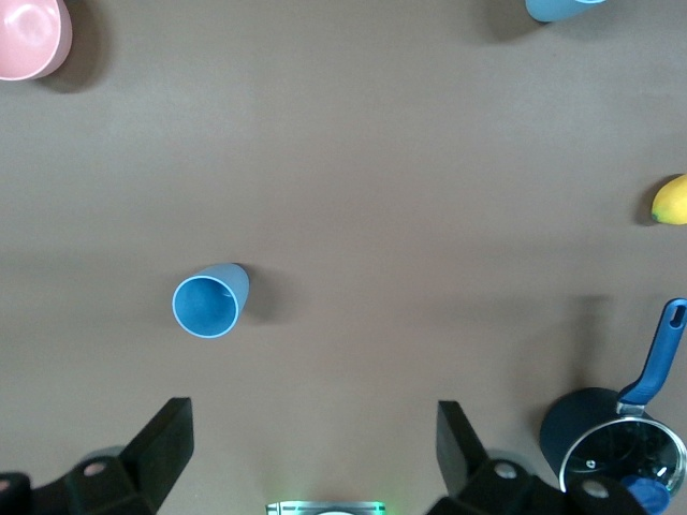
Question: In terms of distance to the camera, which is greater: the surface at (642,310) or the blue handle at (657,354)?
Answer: surface at (642,310)

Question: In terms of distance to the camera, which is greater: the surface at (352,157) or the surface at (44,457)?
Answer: surface at (44,457)

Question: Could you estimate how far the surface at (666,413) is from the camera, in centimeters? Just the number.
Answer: 62.2

